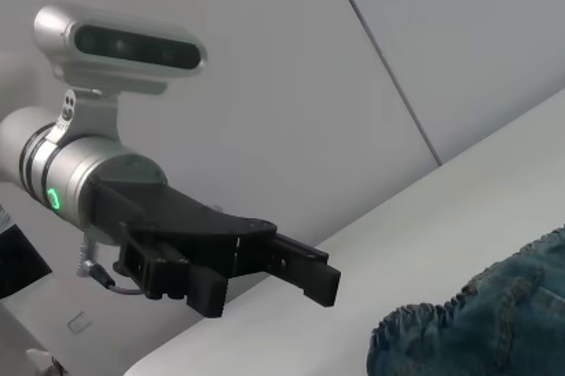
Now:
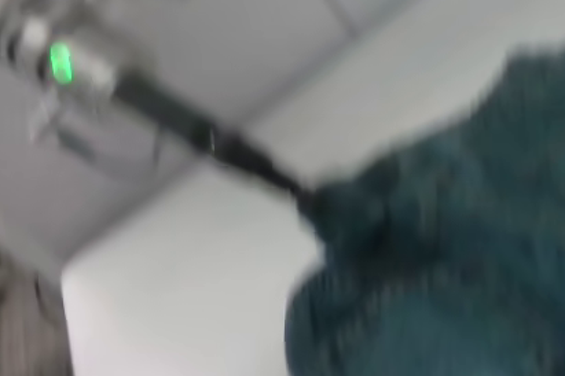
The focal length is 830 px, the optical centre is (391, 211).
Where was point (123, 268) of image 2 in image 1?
[183, 372]
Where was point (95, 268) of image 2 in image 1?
[156, 371]
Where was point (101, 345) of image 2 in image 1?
out of view
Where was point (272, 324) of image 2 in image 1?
out of view
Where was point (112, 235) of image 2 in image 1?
[177, 341]
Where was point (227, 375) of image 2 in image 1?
out of view
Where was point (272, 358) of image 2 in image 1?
out of view
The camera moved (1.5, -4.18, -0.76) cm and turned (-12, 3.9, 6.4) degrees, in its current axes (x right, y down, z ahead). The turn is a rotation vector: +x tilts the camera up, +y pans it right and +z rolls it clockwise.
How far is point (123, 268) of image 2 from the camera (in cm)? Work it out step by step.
In image 1: (183, 372)
Lens distortion: small
With the camera's turn undone = (183, 372) rotated by (12, -3.9, -6.4) degrees = (137, 223)
Parallax in y = 223 − 268 = -45 px
Pixels from centre = 223 − 211 = 12 px
Depth = (focal length × move down − pixels from centre × move ahead) / parallax = (830 × (-4.18) − 12 × (-0.76)) / (-45) = (-3469.4 − (-9.12)) / (-45) = -3460.28 / (-45) = 76.9 cm
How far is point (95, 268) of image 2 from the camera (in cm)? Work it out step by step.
In image 1: (156, 371)
Lens distortion: small
With the camera's turn undone = (156, 371) rotated by (12, -3.9, -6.4) degrees = (109, 225)
Parallax in y = 225 − 268 = -43 px
Pixels from centre = 225 − 211 = 14 px
Depth = (focal length × move down − pixels from centre × move ahead) / parallax = (830 × (-4.18) − 14 × (-0.76)) / (-43) = (-3469.4 − (-10.64)) / (-43) = -3458.76 / (-43) = 80.4 cm
